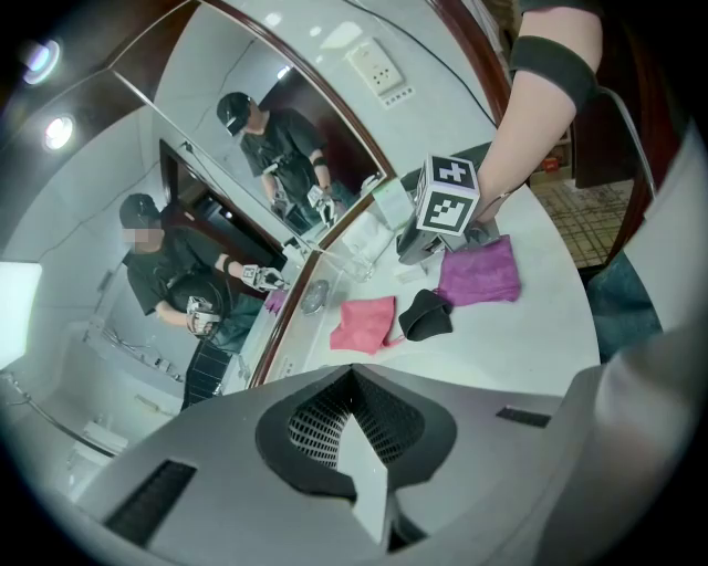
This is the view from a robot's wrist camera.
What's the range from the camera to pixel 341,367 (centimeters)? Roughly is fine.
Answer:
10 cm
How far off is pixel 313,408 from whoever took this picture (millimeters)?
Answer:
65 mm
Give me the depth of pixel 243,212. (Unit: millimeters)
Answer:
885 mm
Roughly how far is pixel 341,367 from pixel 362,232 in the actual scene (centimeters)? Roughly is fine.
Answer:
45 cm
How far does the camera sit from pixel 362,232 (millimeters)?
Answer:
499 mm
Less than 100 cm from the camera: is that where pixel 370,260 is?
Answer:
yes
